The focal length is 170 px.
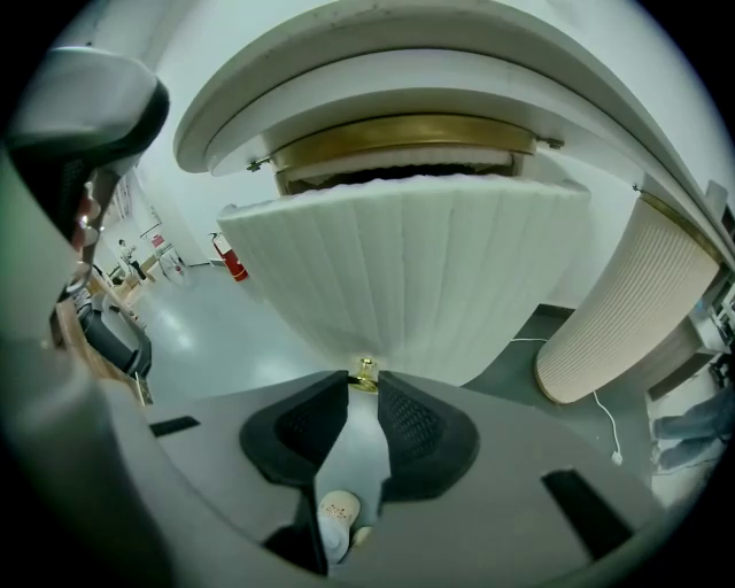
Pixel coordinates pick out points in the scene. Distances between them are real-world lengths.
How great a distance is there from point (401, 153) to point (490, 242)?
96 millimetres

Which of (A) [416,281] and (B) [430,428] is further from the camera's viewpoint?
(A) [416,281]

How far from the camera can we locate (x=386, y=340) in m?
0.113

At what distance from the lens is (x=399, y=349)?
0.116 m

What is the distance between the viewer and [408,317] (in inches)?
4.00

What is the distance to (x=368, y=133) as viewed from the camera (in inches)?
3.92

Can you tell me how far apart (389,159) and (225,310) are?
1553 mm

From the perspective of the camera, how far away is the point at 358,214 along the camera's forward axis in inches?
2.77

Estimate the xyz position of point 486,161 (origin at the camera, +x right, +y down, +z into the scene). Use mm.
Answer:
(103, -111, 111)

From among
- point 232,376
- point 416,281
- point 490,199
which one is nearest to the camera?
point 490,199

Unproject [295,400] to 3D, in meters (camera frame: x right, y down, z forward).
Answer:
(-0.033, 0.051, 0.069)

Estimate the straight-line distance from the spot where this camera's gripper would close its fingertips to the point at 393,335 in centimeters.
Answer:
3.4

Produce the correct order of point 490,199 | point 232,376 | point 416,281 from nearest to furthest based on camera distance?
point 490,199 < point 416,281 < point 232,376

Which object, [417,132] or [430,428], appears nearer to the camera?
[430,428]

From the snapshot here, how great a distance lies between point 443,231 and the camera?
0.233 feet

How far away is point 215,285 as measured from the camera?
55.46 inches

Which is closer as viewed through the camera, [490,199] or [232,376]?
[490,199]

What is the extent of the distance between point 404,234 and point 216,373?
1.284 m

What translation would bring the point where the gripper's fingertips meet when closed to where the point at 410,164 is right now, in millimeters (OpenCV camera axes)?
(42, -153, 12)

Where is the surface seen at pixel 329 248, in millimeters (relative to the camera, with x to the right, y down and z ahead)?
(-19, -20, 83)

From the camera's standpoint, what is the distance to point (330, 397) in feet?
0.297

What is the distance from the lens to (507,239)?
7.0 centimetres

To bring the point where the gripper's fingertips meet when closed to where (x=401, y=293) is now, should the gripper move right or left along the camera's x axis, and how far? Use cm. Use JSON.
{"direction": "right", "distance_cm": 2.6}

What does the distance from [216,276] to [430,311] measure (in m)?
2.205

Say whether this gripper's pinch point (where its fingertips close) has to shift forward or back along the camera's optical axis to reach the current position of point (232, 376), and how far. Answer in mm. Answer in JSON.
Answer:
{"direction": "forward", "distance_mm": 674}

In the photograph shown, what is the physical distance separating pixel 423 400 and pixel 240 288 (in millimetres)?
1666

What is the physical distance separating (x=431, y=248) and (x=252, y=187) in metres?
1.167
